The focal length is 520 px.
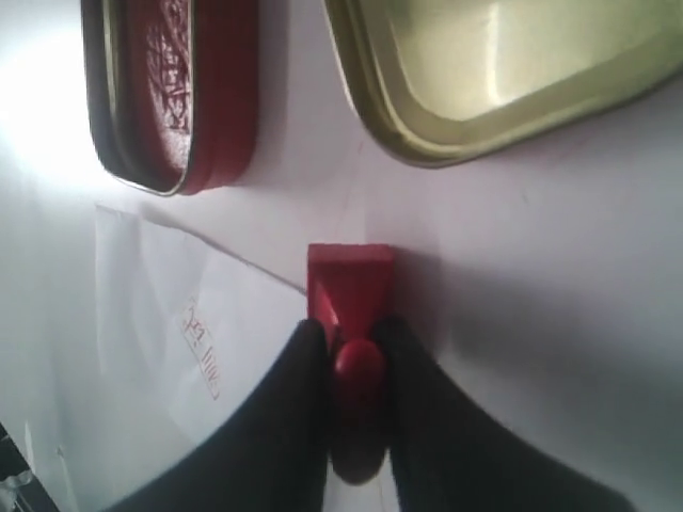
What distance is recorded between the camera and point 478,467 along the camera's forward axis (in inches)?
2.41

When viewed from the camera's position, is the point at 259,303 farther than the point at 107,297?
No

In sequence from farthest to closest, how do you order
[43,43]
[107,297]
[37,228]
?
[37,228] → [43,43] → [107,297]

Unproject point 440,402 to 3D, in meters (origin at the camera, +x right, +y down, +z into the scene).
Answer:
(0.015, 0.026, 0.079)

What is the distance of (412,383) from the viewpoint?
0.282 ft

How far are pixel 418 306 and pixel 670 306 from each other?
56 millimetres

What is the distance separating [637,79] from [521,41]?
0.024m

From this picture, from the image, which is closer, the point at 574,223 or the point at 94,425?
the point at 574,223

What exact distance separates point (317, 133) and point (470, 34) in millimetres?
54

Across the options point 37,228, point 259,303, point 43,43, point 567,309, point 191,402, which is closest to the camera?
point 567,309

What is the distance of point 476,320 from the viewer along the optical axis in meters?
0.123

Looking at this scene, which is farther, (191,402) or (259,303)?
(191,402)

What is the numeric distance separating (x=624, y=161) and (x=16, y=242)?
1.547 feet

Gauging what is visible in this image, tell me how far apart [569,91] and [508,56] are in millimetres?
15

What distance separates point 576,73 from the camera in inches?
3.93

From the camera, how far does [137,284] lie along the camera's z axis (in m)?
0.250

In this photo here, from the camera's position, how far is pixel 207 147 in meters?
0.170

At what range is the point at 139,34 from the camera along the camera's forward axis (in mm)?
205

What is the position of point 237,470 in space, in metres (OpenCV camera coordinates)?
(-0.013, 0.031, 0.069)

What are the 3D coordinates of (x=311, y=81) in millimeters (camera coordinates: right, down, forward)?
(-8, -44, 152)

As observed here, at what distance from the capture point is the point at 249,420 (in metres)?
0.082

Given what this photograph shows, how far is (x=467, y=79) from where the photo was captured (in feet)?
0.379

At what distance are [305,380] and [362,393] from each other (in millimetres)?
11
